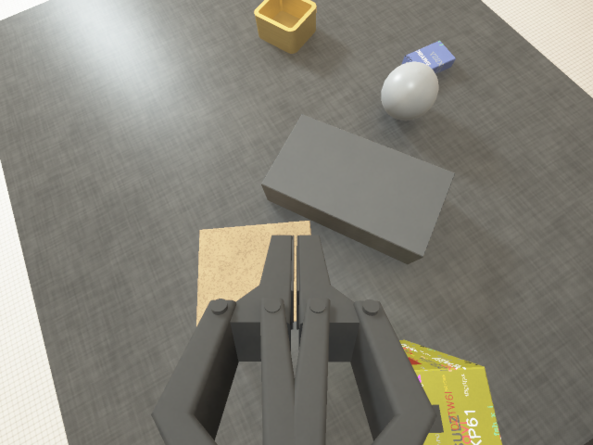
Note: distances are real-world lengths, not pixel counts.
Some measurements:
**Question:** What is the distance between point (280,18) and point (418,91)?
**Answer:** Around 26.6 cm

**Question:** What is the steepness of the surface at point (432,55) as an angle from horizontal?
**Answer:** Around 0 deg

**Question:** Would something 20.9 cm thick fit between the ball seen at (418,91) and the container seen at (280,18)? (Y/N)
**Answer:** N

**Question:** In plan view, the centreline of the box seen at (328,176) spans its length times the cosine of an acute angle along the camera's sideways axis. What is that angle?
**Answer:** Around 27 deg

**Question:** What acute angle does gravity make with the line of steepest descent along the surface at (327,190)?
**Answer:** Around 90 deg

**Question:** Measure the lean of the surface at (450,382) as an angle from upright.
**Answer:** Around 90 deg

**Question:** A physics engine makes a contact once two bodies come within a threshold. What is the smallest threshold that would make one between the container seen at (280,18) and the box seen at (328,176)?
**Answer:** Around 15.0 cm

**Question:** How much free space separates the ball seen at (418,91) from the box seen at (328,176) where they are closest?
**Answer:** Around 6.1 cm

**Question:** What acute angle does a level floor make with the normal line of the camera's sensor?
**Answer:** Around 72 deg

